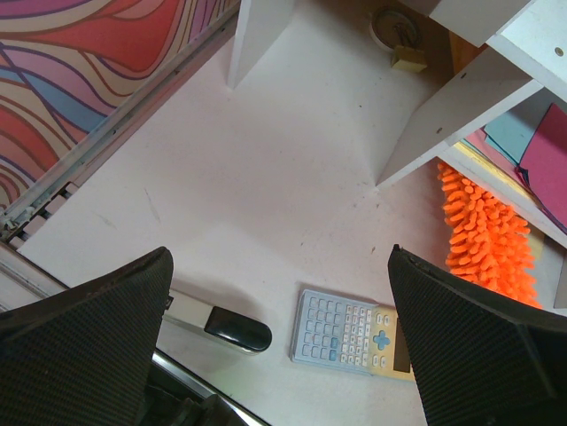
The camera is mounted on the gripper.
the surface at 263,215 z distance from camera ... 17 in
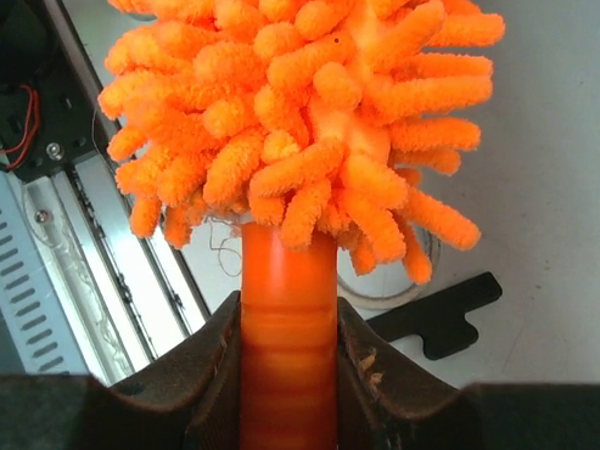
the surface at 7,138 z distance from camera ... 14 in
